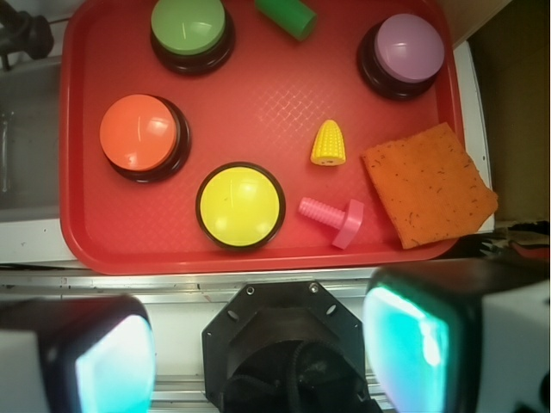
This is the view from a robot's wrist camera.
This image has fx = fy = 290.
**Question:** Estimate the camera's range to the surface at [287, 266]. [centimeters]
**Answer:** Approx. 27.4 cm

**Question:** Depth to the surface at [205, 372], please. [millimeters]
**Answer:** Approx. 262 mm

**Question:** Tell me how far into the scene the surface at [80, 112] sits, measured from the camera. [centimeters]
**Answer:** Approx. 27.9 cm

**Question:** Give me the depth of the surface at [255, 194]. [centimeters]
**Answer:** Approx. 24.9 cm

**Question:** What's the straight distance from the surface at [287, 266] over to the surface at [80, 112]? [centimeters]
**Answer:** Approx. 26.1 cm

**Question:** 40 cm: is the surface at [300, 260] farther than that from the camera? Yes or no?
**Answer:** No

